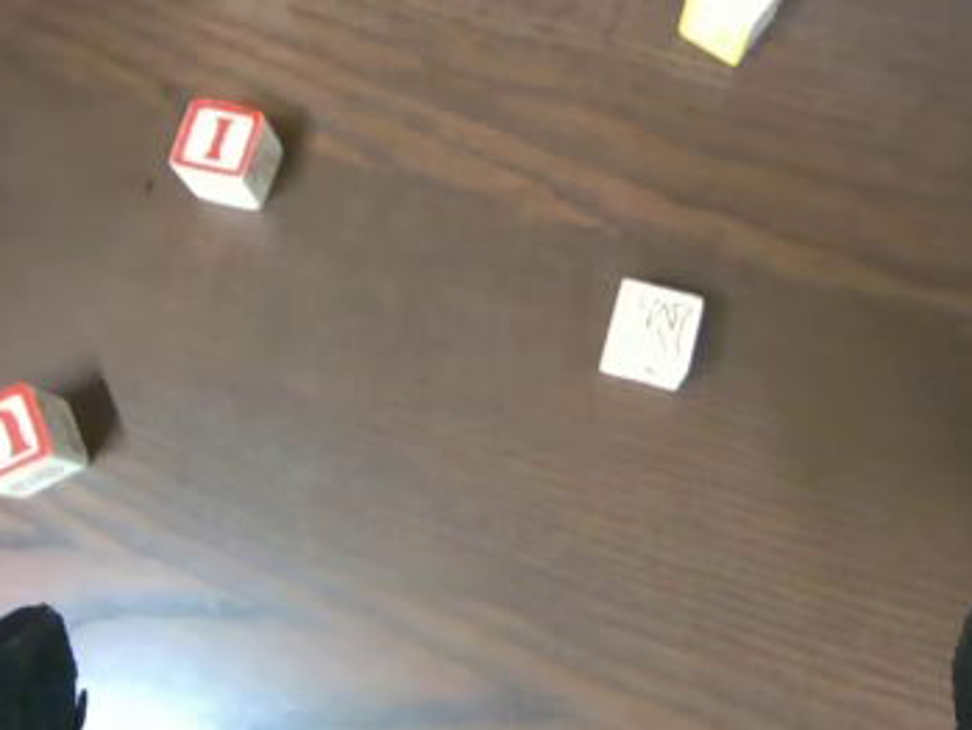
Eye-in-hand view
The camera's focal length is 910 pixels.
Query: Reading the image from its left edge, does the red-printed block at [18, 438] come later than the pale block at [655, 327]?
Result: no
Query: Is the list [the red-printed block at [18, 438], the pale block at [655, 327]] already sorted by image x from smallest to largest, with x growing rightward?
Result: yes
